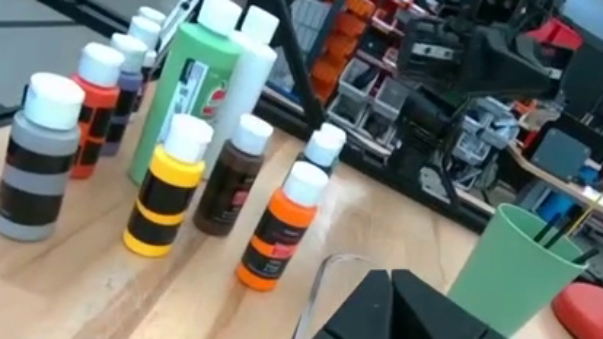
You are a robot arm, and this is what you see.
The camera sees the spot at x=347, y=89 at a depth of 229.6 centimetres.
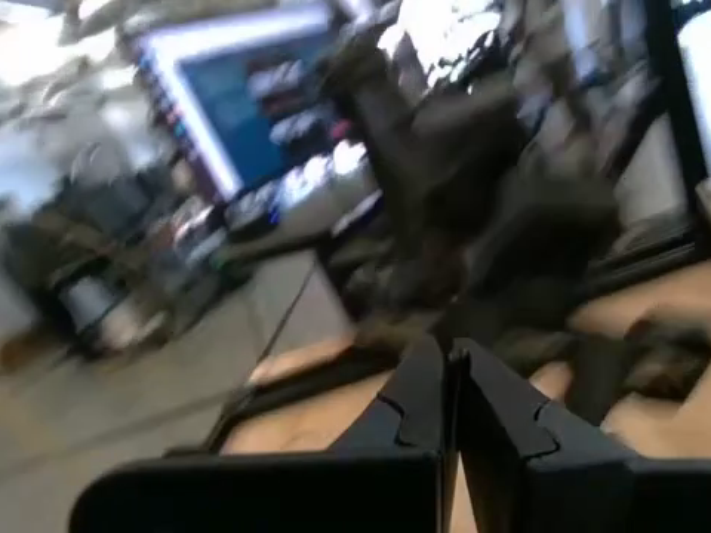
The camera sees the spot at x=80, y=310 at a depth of 446.9 centimetres.
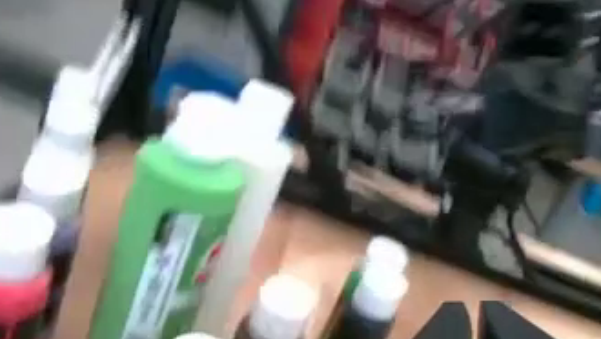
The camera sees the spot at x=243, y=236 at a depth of 34.8 centimetres.
